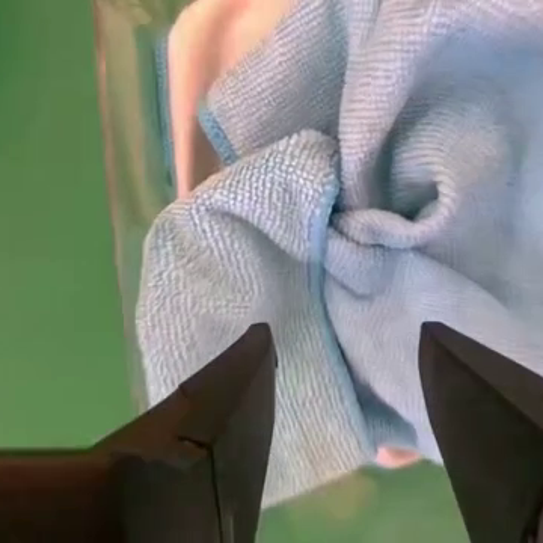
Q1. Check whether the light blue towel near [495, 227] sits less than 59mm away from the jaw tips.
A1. No.

